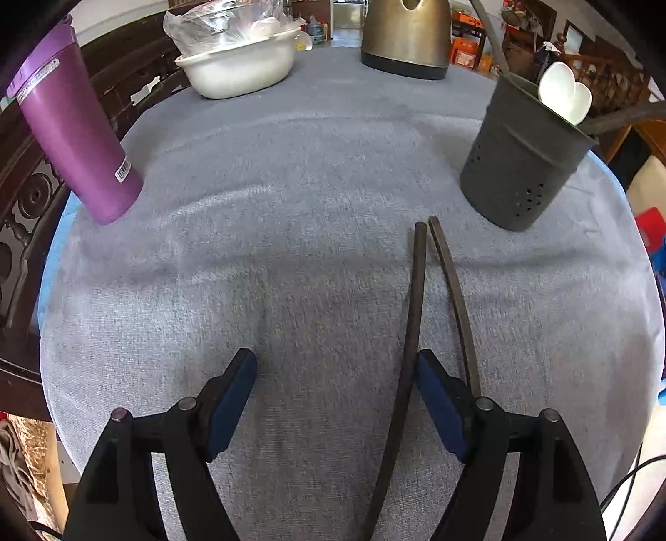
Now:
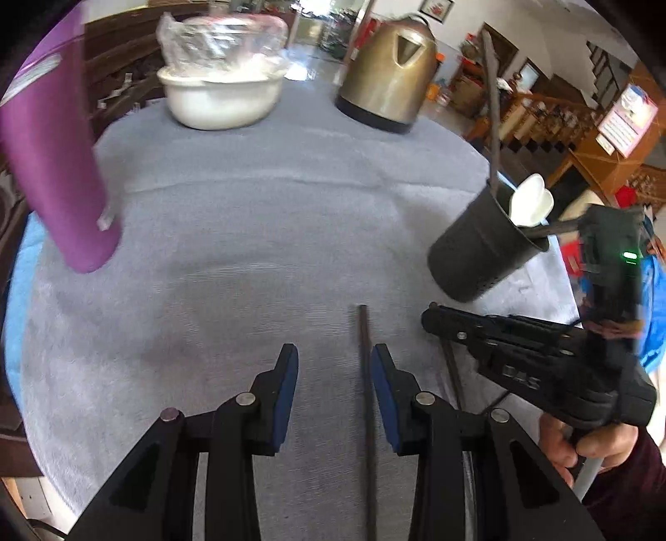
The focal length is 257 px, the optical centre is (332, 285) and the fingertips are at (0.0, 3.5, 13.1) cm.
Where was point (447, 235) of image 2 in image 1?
[473, 145]
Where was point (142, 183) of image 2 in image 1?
[165, 147]
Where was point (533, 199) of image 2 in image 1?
[566, 92]
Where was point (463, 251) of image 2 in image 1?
[499, 163]
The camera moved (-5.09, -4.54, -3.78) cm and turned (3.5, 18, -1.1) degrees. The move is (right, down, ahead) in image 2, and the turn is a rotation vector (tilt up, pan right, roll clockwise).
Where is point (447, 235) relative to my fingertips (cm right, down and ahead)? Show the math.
Match in image 1: (473, 145)
Lens distortion: too large to triangulate
Depth by eye ≈ 22.1 cm
Right of the camera ≈ 10.8 cm
Down from the camera ≈ -4.7 cm
From the fingertips = (right, down, depth) - fingertips = (10.8, -4.7, 22.1) - (0.0, 3.5, 13.1) = (10.8, -8.2, 9.0) cm
Between the fingers? no
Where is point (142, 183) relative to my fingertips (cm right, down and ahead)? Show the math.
Match in image 1: (165, 147)
Lens distortion: too large to triangulate
Depth by eye ≈ 18.8 cm
Right of the camera ≈ -19.0 cm
Down from the camera ≈ -10.2 cm
From the fingertips = (right, down, depth) - fingertips = (-19.0, -10.2, 18.8) - (0.0, 3.5, 13.1) = (-19.0, -13.7, 5.7) cm
Between the fingers? no
